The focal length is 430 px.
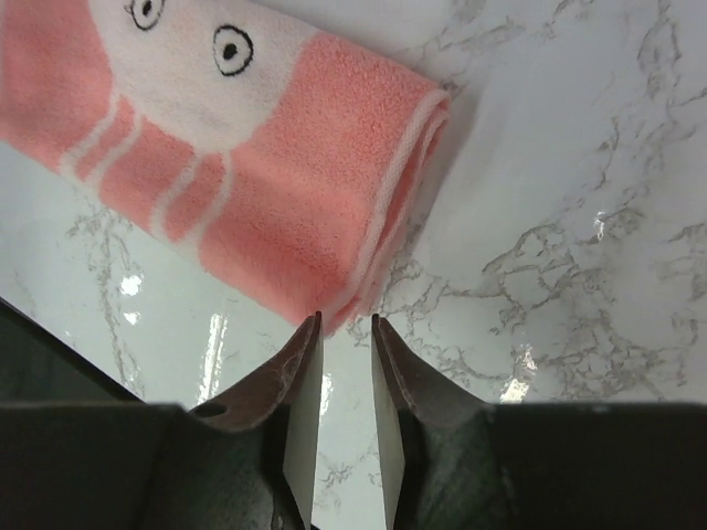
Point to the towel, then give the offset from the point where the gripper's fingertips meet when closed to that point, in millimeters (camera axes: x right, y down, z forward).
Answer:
[222, 178], offset (-58, -61, 51)

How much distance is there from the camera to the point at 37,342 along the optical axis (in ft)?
1.133

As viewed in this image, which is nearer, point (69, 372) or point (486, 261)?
point (486, 261)

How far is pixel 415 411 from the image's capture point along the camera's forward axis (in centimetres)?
7.2

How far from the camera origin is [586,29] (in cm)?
14.4

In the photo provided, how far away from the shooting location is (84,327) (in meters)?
0.316

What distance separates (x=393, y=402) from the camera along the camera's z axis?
0.079 meters

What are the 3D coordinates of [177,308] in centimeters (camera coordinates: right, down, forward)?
(-10.7, 2.6, 26.6)

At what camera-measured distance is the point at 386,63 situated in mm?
156

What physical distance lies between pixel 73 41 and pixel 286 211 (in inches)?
5.86

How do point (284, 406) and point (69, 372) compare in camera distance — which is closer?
point (284, 406)

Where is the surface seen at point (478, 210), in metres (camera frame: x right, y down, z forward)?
(0.051, -0.022, 0.173)

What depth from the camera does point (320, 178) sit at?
17.0 centimetres

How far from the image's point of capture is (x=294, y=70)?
0.550 ft

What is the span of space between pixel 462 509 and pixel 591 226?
0.486 ft

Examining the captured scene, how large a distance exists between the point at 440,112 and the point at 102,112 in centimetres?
17.9

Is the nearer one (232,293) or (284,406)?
(284,406)

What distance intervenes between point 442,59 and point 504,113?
1.26 inches
